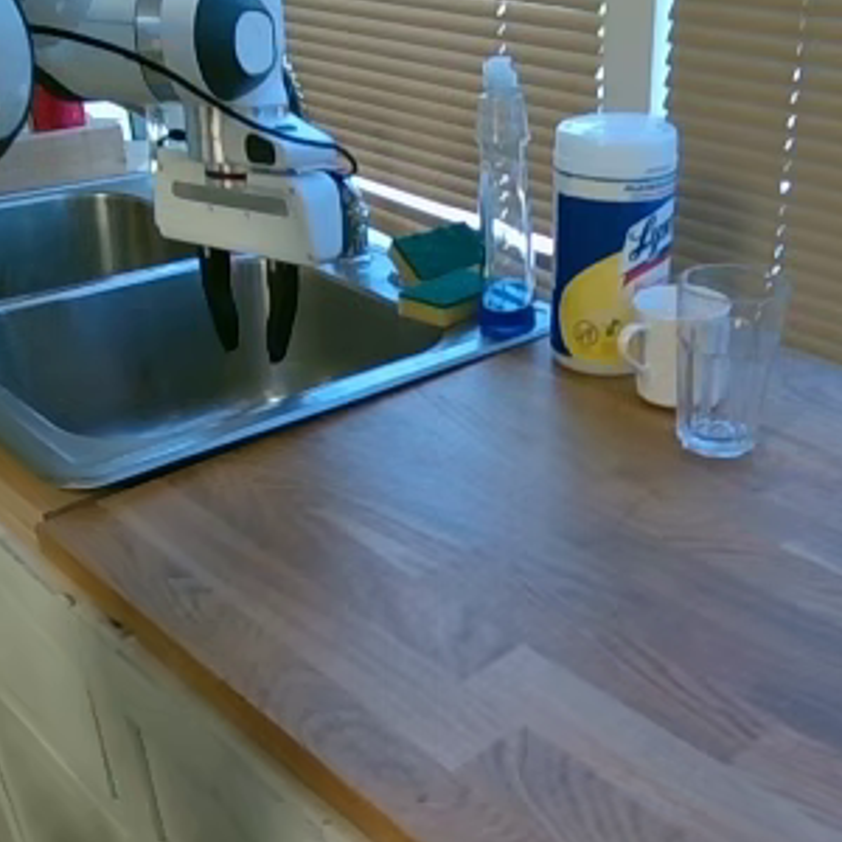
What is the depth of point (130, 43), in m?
0.796
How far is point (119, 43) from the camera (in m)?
0.798
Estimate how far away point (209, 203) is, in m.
0.972
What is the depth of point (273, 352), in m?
1.003
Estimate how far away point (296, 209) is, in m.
0.910
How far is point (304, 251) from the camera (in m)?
0.925
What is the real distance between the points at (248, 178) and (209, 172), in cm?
4.6
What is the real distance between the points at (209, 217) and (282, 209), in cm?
9.1
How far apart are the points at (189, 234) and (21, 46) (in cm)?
54.0
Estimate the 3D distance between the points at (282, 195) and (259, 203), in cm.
3.0
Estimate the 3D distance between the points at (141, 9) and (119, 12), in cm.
1.8
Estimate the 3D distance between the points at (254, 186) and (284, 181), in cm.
4.7
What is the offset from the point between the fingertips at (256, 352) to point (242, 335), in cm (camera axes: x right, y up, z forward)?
-1.7, 1.8, 1.3
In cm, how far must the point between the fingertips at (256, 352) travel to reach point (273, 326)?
5.0
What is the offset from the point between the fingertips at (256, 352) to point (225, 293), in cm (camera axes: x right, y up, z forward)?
-2.4, 5.1, -1.7
